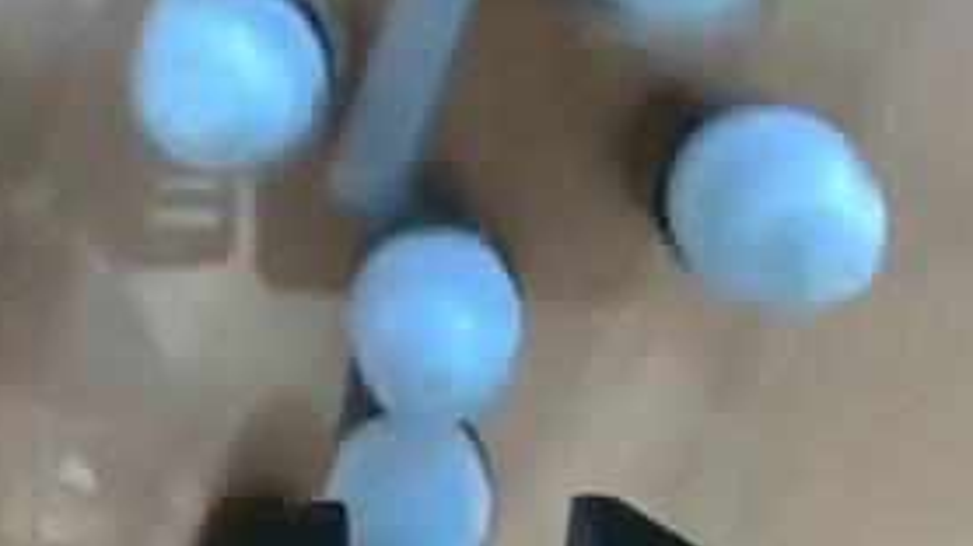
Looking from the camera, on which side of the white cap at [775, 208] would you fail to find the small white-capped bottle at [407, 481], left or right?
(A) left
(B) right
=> B
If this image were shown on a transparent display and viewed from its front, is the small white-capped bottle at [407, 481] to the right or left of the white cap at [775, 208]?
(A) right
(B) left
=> B
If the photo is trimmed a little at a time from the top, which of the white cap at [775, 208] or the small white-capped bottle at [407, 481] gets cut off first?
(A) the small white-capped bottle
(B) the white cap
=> B
